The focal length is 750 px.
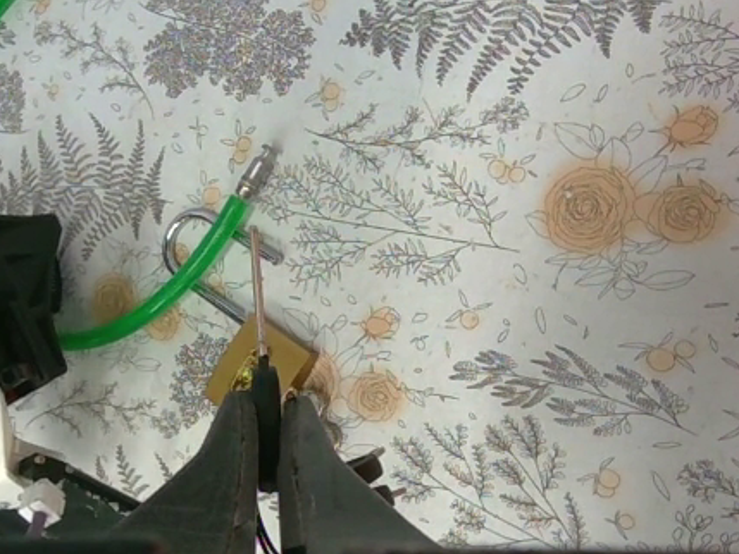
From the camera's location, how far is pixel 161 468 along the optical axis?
447 millimetres

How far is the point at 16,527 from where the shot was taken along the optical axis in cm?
47.9

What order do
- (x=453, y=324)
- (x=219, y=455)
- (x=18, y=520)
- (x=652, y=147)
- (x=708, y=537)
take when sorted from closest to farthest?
(x=219, y=455)
(x=708, y=537)
(x=652, y=147)
(x=453, y=324)
(x=18, y=520)

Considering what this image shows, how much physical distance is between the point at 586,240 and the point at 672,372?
0.07 metres

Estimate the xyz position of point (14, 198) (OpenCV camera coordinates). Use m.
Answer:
(-0.254, -0.057, 0.509)

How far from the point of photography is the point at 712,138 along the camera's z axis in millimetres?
357

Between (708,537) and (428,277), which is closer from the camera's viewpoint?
(708,537)

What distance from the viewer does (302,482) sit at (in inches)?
3.72

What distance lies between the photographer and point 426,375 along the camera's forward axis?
1.291 feet

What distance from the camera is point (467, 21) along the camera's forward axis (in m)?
0.40

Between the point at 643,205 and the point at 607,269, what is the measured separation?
0.109 ft

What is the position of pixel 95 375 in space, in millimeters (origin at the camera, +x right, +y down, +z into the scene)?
(-180, 65, 470)

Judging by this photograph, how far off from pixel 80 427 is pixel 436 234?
26.7 cm

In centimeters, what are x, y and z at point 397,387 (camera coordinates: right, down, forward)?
(1.4, 5.9, 39.8)

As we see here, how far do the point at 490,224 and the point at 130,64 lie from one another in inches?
10.27

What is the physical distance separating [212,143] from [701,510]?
1.064 feet

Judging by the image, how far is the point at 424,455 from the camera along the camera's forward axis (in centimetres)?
39.0

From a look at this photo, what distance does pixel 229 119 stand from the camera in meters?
0.45

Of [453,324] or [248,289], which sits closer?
[453,324]

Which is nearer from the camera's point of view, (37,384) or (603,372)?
(603,372)

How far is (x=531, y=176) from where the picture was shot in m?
0.38

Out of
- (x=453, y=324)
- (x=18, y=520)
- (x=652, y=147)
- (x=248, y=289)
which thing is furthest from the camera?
(x=18, y=520)
